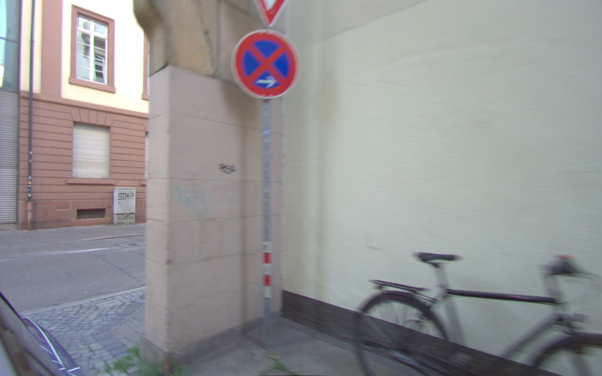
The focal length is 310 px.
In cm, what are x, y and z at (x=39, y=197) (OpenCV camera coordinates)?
(-934, 37, 1139)

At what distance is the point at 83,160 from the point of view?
12.6m

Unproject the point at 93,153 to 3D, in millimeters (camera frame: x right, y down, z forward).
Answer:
(-8309, -1328, 12813)

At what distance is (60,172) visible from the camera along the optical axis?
11854mm

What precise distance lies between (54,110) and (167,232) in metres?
6.03

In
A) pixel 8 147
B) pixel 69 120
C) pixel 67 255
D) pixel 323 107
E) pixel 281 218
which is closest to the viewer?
pixel 323 107

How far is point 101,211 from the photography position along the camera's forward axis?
12955 mm

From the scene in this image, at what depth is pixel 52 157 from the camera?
11621 mm

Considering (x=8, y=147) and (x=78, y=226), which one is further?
(x=78, y=226)

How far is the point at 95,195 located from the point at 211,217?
5.46 meters

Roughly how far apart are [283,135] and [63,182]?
12.2m

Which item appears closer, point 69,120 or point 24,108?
point 24,108

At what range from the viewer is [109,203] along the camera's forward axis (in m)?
13.0

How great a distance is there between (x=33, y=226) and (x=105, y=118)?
4.72 m

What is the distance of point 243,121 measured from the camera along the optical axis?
121 inches

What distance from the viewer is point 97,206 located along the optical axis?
1269 centimetres

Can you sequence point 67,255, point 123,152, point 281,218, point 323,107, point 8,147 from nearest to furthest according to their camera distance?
point 323,107, point 281,218, point 67,255, point 8,147, point 123,152

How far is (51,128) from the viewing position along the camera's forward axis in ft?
38.1

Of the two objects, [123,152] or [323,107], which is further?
[123,152]

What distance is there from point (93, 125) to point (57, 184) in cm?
261

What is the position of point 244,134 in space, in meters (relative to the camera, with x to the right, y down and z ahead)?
(-0.51, -0.50, 3.07)

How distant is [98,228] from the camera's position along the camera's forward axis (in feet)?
40.5

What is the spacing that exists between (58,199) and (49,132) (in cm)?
240
